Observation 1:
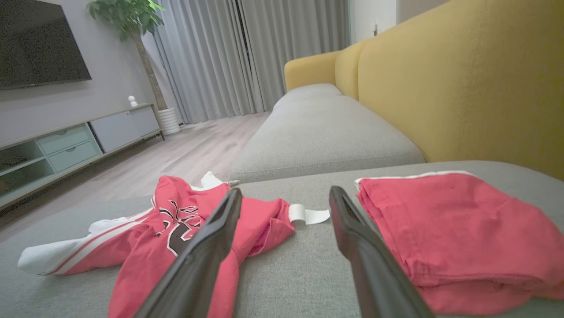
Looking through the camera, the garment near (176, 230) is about 0.261 m away.
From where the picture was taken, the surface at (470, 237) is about 0.188 m away.
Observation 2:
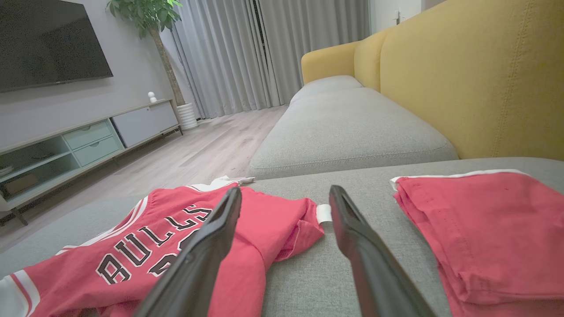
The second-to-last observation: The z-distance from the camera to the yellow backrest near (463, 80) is 0.449 m.
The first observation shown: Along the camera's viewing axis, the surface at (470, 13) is 0.419 m out.
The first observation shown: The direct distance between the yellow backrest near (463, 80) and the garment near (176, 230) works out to 0.608 m.
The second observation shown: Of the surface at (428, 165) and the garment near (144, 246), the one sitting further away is the surface at (428, 165).
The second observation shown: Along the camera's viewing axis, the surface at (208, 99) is 3.724 m out.
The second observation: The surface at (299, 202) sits 0.285 m from the camera.
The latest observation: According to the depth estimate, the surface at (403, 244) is 0.224 m from the camera.
